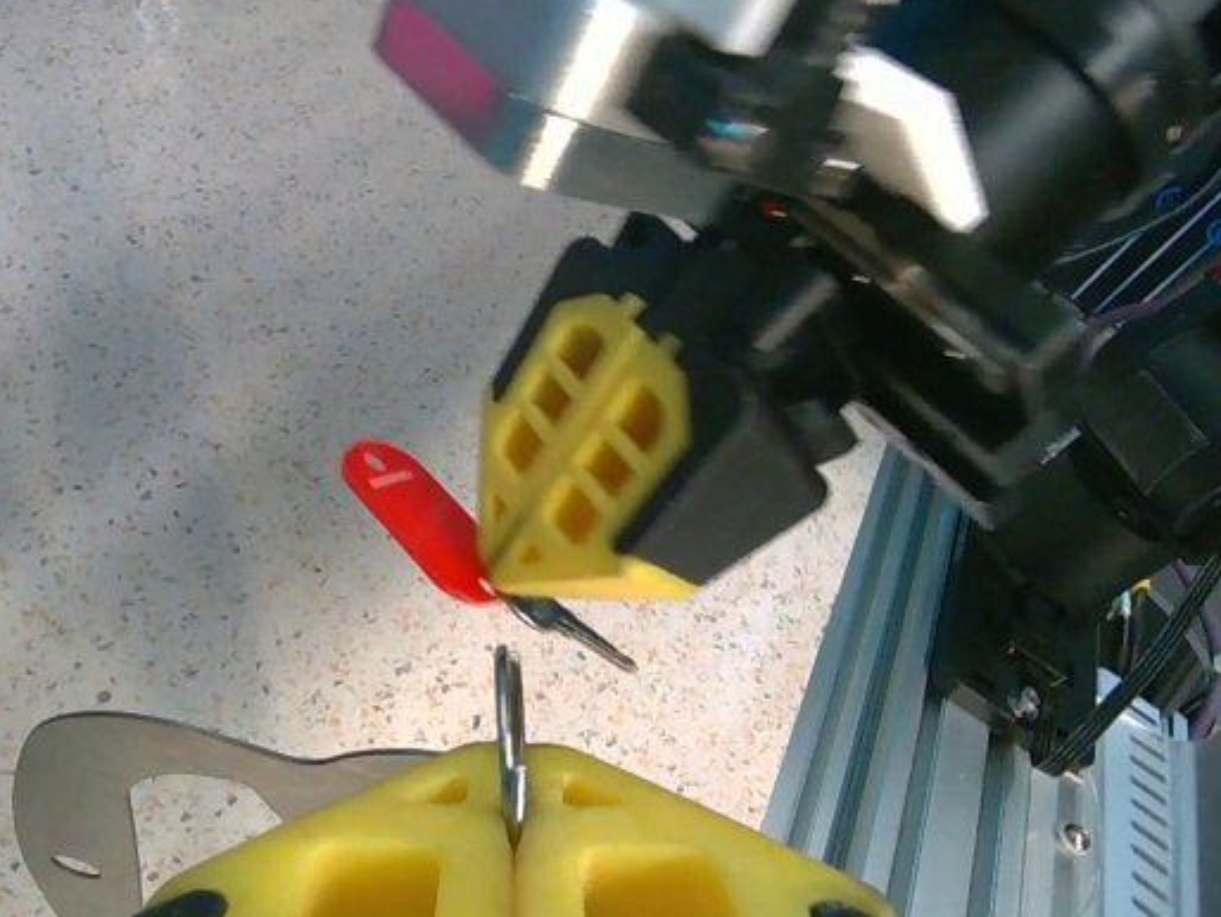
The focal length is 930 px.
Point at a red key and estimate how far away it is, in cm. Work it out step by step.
Position in the image: (395, 485)
Opposite edges: (356, 442), (495, 598)
Span in pixels = √((495 − 356)² + (598 − 442)²) = 209 px
Physical span ≈ 4.6 cm
Depth = focal length × physical span / span in pixels = 930 × 4.6 / 209 = 20.5 cm
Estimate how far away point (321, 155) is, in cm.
45.7
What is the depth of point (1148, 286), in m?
0.616
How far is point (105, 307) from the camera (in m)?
0.348
